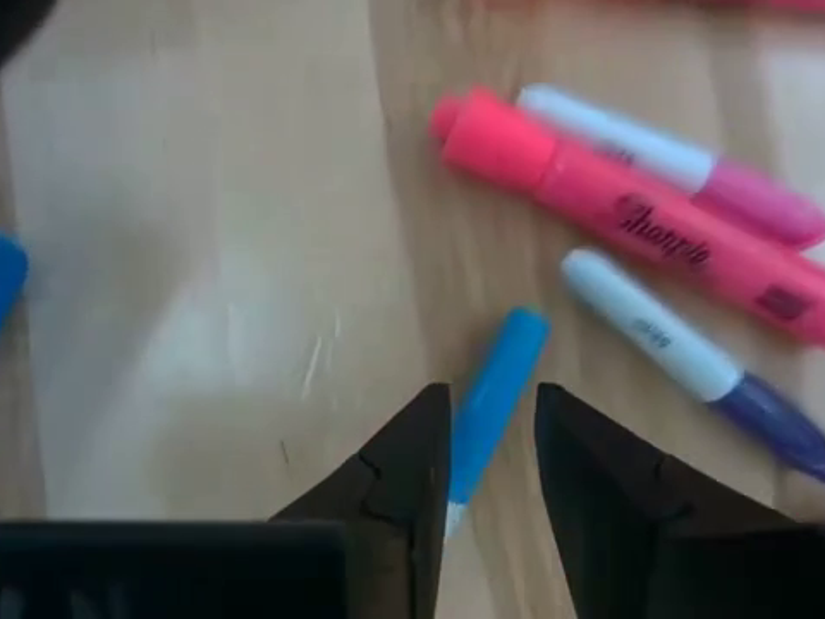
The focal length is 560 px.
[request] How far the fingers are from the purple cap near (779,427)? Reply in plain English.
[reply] Straight-line range from the fingertips to the purple cap near (779,427): 77 mm.
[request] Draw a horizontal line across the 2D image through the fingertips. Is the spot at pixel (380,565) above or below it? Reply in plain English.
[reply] In the 2D image, the spot at pixel (380,565) is below the fingertips.
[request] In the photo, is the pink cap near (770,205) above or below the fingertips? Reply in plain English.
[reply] The pink cap near (770,205) appears above the fingertips in the photo.
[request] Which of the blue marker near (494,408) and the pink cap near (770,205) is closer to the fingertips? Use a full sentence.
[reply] Between the pink cap near (770,205) and the blue marker near (494,408), the closer to the fingers is the blue marker.
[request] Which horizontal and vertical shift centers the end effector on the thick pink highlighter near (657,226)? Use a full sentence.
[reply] The in-plane displacement between the gripper axis and the thick pink highlighter near (657,226) amounts to 40 mm to the right and 30 mm up.
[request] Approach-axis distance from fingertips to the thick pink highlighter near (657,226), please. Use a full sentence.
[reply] Along where the gripper points, the separation between its tips and the thick pink highlighter near (657,226) is 35 mm.
